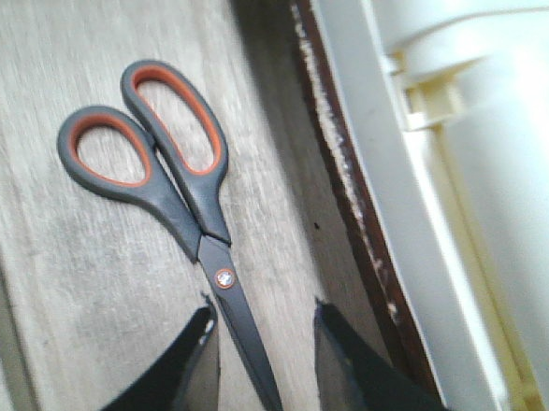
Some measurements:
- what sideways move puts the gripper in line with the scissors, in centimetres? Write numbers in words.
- left: four centimetres
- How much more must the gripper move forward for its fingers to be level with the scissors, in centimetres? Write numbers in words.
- twelve centimetres
